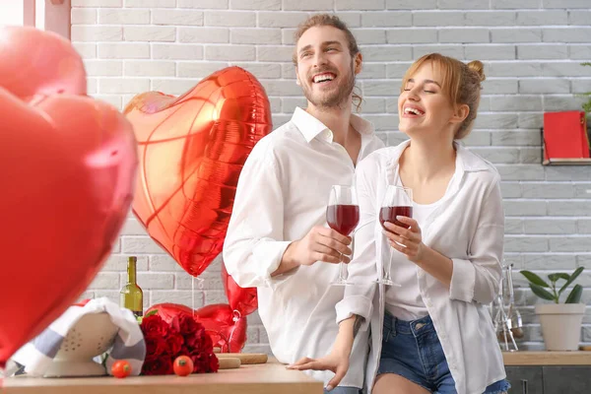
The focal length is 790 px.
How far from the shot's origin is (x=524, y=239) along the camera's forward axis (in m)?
3.69

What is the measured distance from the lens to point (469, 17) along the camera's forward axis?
3.78 meters

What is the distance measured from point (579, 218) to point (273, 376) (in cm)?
264

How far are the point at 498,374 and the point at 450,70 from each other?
0.83 m

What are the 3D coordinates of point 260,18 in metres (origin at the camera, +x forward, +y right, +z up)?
(3.72, -0.17, 0.85)

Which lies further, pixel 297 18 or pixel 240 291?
pixel 297 18

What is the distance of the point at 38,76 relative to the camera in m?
1.13

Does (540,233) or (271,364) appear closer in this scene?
(271,364)

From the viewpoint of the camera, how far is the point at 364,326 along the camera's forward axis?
6.64 feet

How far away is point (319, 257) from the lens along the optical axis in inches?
75.1

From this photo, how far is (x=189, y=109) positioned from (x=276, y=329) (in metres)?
1.06

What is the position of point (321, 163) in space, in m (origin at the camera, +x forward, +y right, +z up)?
(2.43, 0.08, 0.11)

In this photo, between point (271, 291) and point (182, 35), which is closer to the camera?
point (271, 291)

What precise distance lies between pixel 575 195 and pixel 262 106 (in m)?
1.67

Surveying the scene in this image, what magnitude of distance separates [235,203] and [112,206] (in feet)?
4.58

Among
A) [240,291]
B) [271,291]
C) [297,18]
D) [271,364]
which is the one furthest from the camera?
[297,18]

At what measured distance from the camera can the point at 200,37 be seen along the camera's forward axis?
146 inches

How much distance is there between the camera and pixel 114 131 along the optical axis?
103 cm

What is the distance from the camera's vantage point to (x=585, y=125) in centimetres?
370

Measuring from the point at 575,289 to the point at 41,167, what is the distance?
3.06 metres

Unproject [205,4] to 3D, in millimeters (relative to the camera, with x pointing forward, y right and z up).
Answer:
(3713, -426, 911)

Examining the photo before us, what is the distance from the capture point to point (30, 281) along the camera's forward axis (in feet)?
3.22

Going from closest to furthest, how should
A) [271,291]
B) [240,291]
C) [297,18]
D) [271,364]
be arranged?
[271,364] < [271,291] < [240,291] < [297,18]
